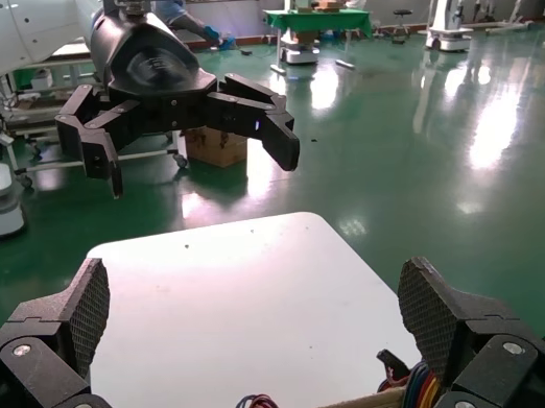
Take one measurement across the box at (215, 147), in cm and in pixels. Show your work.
Real span ≈ 45.1 cm
Edges: (186, 140), (247, 155)
Span in pixels = √((247 - 186)² + (155 - 140)²) = 63 px
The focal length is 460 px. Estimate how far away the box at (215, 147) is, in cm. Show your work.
Depth = focal length × real span / span in pixels = 460 × 45.1 / 63 = 329.3 cm
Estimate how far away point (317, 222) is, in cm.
111.0
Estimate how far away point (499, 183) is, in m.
2.871
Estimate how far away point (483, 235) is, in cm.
236.9
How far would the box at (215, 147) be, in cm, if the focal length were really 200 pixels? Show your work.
Depth = focal length × real span / span in pixels = 200 × 45.1 / 63 = 143.2 cm
